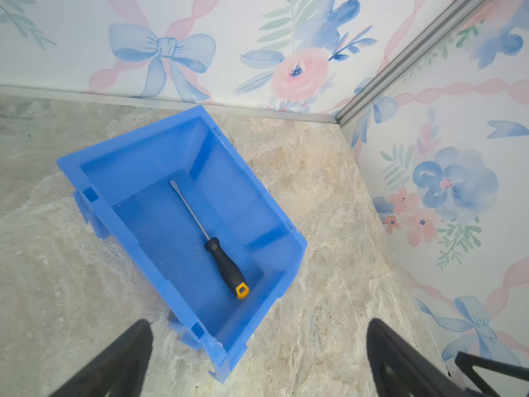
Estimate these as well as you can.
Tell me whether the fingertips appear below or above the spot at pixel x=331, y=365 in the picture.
above
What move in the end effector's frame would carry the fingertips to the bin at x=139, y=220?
0.150 metres to the left, 0.056 metres down and 0.171 metres forward
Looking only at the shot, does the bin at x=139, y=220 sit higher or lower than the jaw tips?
higher
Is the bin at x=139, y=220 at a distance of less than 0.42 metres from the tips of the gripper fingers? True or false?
true
